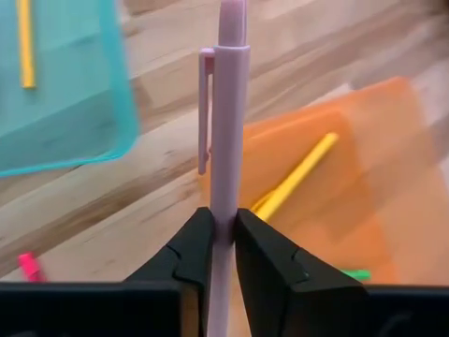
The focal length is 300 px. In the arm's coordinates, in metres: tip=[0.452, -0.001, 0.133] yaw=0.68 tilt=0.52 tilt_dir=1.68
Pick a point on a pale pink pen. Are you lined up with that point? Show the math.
Pale pink pen: pixel (226, 57)
Going straight down, the gripper lands at: (160, 209)
Error right in the image ≈ -0.011 m, after correcting for the viewing angle (in raw pixels, the point is right of the landing spot)
Error up in the image ≈ 0.049 m
Image right, in the arm's axes = (cos(yaw), sin(yaw)) = (cos(0.68), sin(0.68)) = (0.778, 0.629)
Image up, in the arm's axes = (-sin(yaw), cos(yaw)) = (-0.629, 0.778)
Move = error right * image right + error up * image up = -0.011 * (0.778, 0.629) + 0.049 * (-0.629, 0.778) = (-0.039, 0.031) m
Goal = tip + move = (0.452, -0.001) + (-0.039, 0.031) = (0.413, 0.030) m
Distance to move = sqrt((-0.039)^2 + 0.031^2) = 0.050 m
Lined up (within 0.02 m)? 0.050 >= 0.02, so no
